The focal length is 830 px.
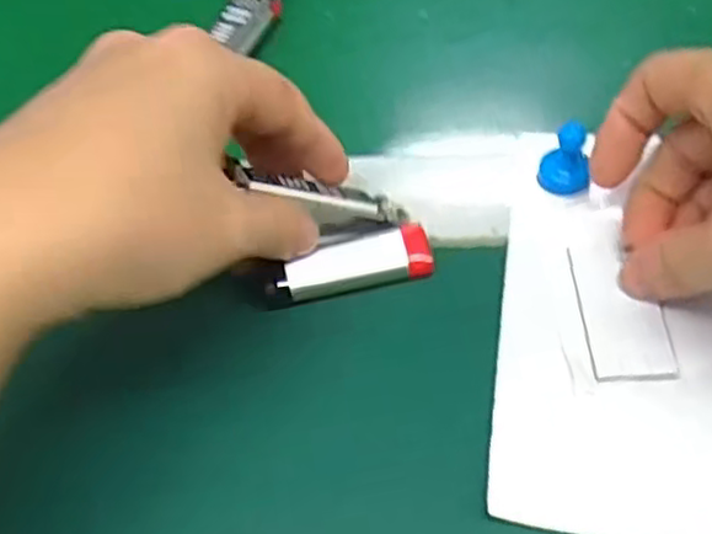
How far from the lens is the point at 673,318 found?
0.26 m

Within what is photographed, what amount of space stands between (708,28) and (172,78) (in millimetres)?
749

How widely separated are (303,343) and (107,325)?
0.06m

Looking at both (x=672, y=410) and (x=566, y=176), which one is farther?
(x=566, y=176)

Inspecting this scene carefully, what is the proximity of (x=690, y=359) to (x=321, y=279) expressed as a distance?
0.12 metres

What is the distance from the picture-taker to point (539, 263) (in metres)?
0.27

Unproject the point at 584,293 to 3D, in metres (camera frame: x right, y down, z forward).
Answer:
(0.073, 0.008, 0.267)

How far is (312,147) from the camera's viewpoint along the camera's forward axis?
0.26 metres

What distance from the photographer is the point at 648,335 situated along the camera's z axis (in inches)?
10.16

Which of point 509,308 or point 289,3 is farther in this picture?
point 289,3

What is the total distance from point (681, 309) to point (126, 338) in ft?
0.56

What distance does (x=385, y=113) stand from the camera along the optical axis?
94.3cm

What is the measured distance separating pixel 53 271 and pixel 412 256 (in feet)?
0.41

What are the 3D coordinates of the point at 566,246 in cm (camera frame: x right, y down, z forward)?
(7.0, -0.7, 27.7)

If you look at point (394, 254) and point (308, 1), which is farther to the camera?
point (308, 1)

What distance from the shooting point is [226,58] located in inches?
8.77

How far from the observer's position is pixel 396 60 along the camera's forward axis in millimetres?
911

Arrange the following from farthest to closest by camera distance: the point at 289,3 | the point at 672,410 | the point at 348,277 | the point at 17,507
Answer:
the point at 289,3, the point at 348,277, the point at 672,410, the point at 17,507

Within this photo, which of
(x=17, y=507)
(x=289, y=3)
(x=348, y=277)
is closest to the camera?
(x=17, y=507)

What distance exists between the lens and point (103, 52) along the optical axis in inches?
8.56

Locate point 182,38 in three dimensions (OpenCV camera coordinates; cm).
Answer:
(-4.5, -5.9, 21.6)

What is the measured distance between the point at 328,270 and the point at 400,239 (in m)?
0.03

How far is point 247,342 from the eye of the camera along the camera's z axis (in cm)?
26.7
